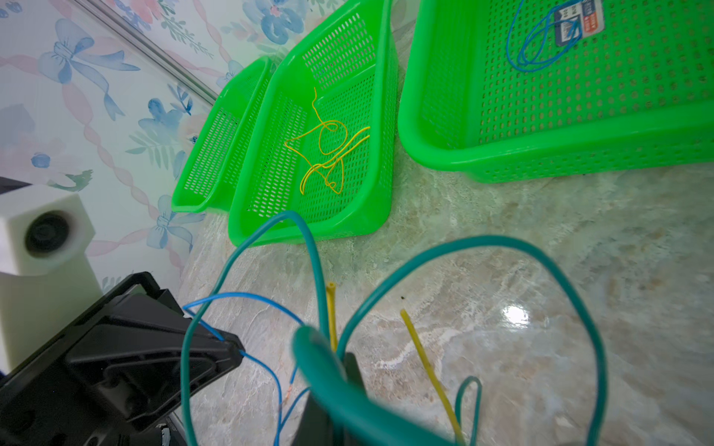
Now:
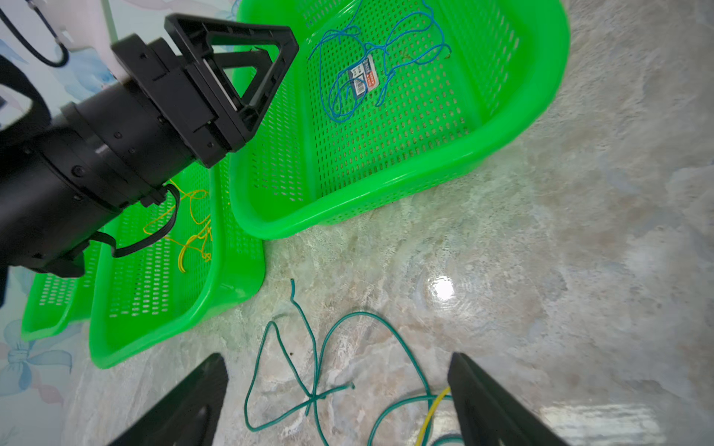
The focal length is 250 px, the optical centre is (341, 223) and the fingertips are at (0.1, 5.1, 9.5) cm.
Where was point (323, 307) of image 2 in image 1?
[453, 265]
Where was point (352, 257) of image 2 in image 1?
[505, 224]
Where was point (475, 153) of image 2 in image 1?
out of view
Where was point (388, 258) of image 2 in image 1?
[559, 237]
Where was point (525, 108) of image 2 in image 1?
out of view
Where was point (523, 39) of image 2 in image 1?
out of view
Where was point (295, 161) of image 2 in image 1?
[458, 106]
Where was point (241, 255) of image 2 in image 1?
[380, 186]
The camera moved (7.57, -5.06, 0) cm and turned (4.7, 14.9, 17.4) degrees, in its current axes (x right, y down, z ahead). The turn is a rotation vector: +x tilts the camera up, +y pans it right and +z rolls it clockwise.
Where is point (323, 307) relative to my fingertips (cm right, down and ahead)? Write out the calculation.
In image 1: (453, 265)
Lens distortion: small
Without the rotation = (453, 265) rotated by (-4.7, -14.9, -17.4) degrees = (393, 258)
Shift in x = 393 - 323 = 70 px
Pixels from centre = 393 - 341 = 52 px
Depth = (focal length × move right - pixels from centre × move ahead) / shift = (250 × 7.57 - 52 × 0) / 70 = (1892.5 - 0) / 70 = 1892.5 / 70 = 27.0 cm
Right of the camera ≈ -1.9 cm
Down from the camera ≈ 8.5 cm
Offset = (right, down, depth) - fingertips = (-1.9, 8.5, 27.0) - (0.1, 5.1, 9.5) = (-2.0, 3.4, 17.5) cm
Between the fingers? no
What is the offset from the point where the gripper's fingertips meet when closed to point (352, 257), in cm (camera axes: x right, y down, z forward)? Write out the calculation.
In image 1: (505, 224)
Lens distortion: small
Without the rotation = (505, 224) rotated by (-4.7, -14.9, -17.4) degrees = (421, 209)
Shift in x = 421 - 352 = 69 px
Pixels from centre = 421 - 341 = 80 px
Depth = (focal length × move right - pixels from centre × move ahead) / shift = (250 × 7.57 - 80 × 0) / 69 = (1892.5 - 0) / 69 = 1892.5 / 69 = 27.4 cm
Right of the camera ≈ 1.2 cm
Down from the camera ≈ 3.5 cm
Offset = (right, down, depth) - fingertips = (1.2, 3.5, 27.4) - (0.1, 5.1, 9.5) = (1.1, -1.6, 17.9) cm
Between the fingers? no
